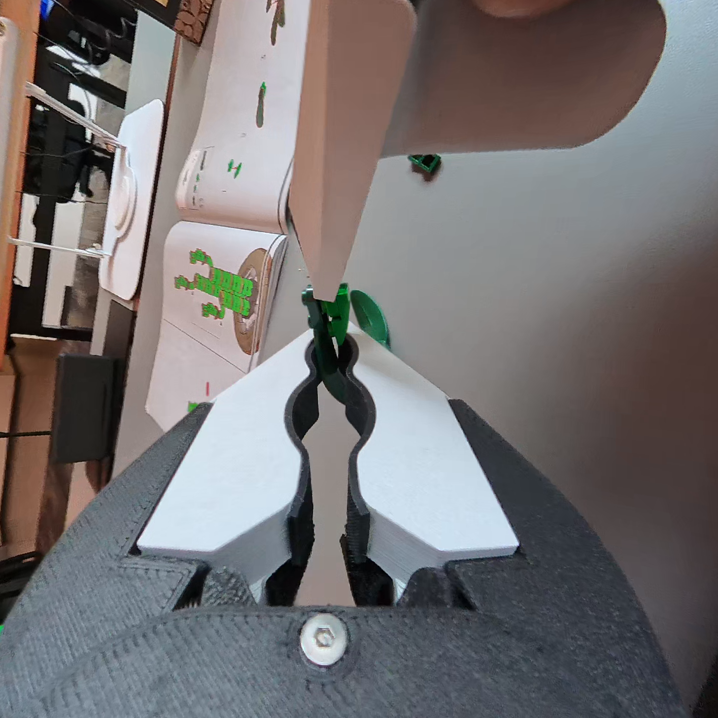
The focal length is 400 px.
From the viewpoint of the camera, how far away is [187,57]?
1.276 feet

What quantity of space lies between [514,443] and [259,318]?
17.9 cm

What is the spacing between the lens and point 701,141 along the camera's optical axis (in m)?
0.123

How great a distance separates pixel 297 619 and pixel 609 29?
101mm

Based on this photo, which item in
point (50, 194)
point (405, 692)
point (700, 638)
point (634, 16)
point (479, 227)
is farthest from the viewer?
point (50, 194)

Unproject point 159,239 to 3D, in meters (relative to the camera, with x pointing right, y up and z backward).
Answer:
(-0.212, 0.126, -0.407)

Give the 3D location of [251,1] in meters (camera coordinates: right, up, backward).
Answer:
(-0.085, 0.278, -0.308)

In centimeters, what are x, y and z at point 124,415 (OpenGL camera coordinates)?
(-27.5, -6.7, -44.7)

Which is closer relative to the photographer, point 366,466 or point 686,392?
point 366,466

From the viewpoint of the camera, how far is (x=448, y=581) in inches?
2.40

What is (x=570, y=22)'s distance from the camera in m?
0.066

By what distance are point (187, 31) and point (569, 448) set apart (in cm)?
45.7

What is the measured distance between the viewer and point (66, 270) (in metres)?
3.780

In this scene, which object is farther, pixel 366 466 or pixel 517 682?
pixel 366 466

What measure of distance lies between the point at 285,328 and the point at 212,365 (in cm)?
9.4

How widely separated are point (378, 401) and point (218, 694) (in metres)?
0.063

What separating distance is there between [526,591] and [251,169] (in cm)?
29.5

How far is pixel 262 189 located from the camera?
0.265m

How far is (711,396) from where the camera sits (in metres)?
0.117

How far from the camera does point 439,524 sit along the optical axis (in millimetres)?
69

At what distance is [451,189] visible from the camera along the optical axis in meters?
0.178

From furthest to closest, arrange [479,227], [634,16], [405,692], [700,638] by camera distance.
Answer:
[479,227], [700,638], [634,16], [405,692]

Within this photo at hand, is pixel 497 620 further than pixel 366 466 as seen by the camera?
No
